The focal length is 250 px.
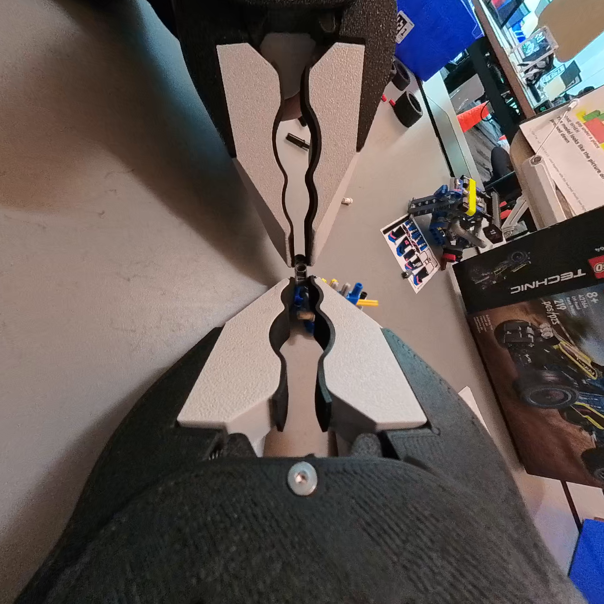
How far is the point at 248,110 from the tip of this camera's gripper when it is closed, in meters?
0.09

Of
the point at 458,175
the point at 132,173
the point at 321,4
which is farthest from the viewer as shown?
the point at 458,175

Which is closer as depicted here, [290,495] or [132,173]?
[290,495]

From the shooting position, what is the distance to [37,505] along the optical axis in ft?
0.29

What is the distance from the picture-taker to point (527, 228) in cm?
80.5

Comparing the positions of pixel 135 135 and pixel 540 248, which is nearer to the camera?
pixel 135 135

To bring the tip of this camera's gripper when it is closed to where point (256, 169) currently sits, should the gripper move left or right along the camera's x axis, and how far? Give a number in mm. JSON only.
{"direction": "left", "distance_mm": 23}

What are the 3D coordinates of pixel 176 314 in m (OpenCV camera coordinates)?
(-0.066, 0.006, 0.132)

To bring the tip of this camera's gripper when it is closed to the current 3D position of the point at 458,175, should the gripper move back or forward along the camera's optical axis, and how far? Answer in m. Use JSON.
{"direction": "forward", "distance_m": 0.328}

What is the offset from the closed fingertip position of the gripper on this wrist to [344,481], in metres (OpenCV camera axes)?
(0.008, 0.049, -0.103)

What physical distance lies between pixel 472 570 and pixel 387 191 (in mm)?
324

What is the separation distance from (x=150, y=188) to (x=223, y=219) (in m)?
0.04

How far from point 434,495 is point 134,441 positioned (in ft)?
0.21

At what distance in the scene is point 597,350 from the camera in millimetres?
238

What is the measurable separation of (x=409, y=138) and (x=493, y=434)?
41.4 cm

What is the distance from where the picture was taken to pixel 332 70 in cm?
11.3

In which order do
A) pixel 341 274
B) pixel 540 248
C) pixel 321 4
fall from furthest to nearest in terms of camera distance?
pixel 540 248
pixel 341 274
pixel 321 4

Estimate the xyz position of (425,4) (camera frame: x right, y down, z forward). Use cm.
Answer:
(19.0, -45.8, 39.1)

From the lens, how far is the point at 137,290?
125mm

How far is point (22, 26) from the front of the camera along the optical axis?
5.07 inches

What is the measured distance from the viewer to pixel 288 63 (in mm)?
129

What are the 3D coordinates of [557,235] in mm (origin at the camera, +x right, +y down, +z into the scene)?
(258, -67, 256)

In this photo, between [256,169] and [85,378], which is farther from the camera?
[256,169]

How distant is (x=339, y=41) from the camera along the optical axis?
0.363 ft

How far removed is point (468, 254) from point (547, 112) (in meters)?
0.20

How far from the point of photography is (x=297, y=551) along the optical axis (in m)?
0.04

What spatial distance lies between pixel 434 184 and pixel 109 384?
46.3 centimetres
